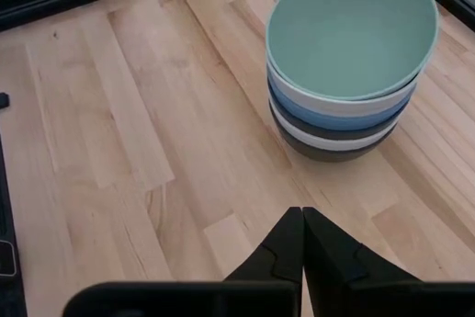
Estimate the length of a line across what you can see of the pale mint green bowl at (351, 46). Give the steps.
Physical span ≈ 14.3 cm
Edge pixels: (266, 50), (432, 50)
Span in the image = 432 − 266 = 166 px
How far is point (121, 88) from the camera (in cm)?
44.9
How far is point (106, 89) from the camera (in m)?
0.449
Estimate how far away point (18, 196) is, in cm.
37.5
